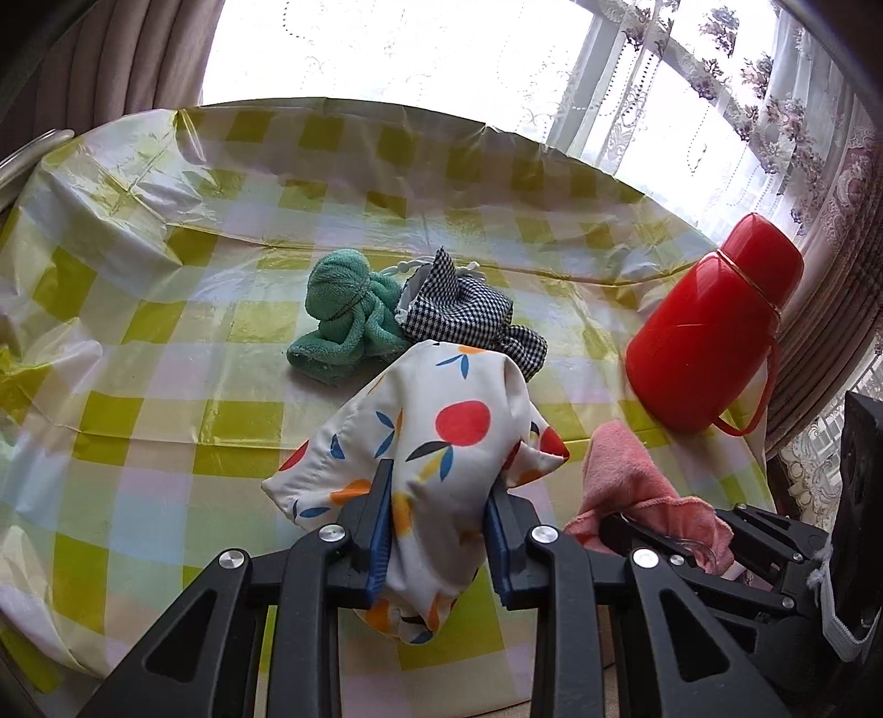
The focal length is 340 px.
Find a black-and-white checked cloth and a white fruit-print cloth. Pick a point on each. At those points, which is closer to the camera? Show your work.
Black-and-white checked cloth: at (458, 310), depth ~ 22.2 cm
White fruit-print cloth: at (436, 437), depth ~ 10.4 cm
Comparison: 10.4 < 22.2
Closer: white fruit-print cloth
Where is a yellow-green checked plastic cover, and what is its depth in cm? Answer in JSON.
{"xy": [166, 310], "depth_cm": 23.2}
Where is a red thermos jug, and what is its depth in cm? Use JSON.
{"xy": [712, 326], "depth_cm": 22.4}
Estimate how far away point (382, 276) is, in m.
0.233
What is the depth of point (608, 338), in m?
0.368
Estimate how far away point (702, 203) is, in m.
0.586
